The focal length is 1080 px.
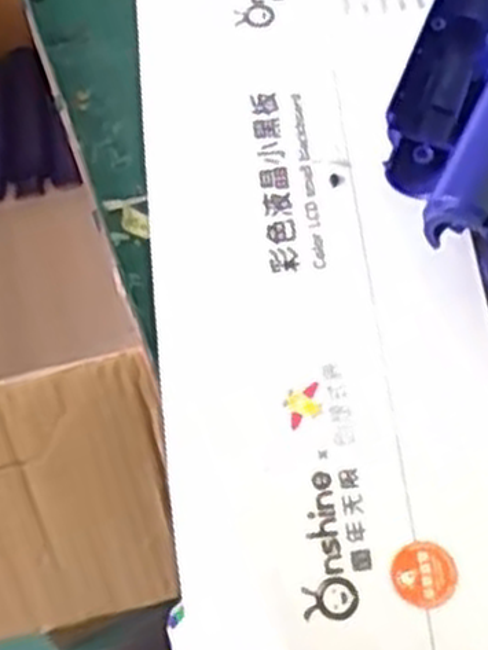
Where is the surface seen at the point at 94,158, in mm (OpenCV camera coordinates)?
(-62, -70, 457)

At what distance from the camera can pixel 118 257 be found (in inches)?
17.13

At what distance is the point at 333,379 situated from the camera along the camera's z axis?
401 mm

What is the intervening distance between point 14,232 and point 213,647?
0.704 m

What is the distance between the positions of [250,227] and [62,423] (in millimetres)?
194

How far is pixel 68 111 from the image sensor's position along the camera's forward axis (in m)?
0.478

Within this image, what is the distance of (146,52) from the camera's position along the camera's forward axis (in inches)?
19.09

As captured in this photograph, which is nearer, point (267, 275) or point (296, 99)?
point (267, 275)

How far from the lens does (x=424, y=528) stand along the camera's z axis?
373 millimetres

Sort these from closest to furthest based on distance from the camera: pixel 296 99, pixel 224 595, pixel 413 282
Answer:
1. pixel 224 595
2. pixel 413 282
3. pixel 296 99

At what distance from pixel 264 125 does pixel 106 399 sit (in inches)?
7.20

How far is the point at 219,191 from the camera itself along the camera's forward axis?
0.442m

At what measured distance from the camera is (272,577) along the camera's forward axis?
0.364 metres

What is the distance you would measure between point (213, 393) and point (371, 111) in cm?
15.3

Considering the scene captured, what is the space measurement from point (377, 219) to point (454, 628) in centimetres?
16.9

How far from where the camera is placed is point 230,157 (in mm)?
451

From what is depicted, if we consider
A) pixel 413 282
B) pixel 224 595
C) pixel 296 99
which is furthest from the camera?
pixel 296 99

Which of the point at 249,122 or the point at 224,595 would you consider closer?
the point at 224,595

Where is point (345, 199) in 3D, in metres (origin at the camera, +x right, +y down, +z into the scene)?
(0.043, -0.052, 0.445)

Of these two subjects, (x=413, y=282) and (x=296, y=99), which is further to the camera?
(x=296, y=99)

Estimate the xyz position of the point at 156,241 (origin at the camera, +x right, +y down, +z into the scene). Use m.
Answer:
(-0.035, -0.034, 0.436)

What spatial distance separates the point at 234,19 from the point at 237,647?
0.282m

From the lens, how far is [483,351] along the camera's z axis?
40.9 centimetres
